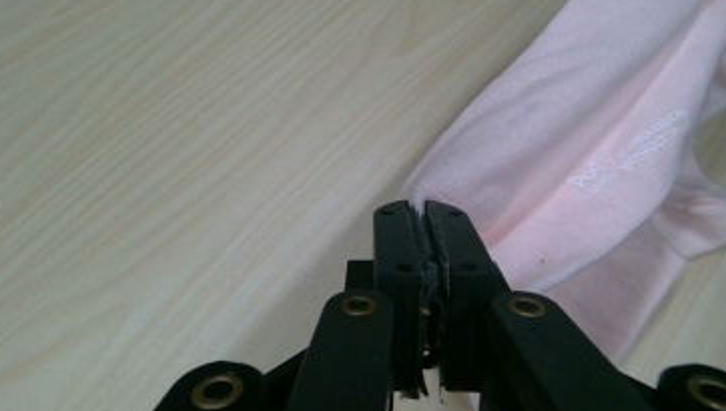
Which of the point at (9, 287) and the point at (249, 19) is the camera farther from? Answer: The point at (249, 19).
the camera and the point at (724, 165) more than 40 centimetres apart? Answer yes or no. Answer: No.
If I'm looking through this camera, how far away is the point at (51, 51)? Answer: 27.3 centimetres.
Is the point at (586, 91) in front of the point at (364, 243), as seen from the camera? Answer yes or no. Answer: Yes.
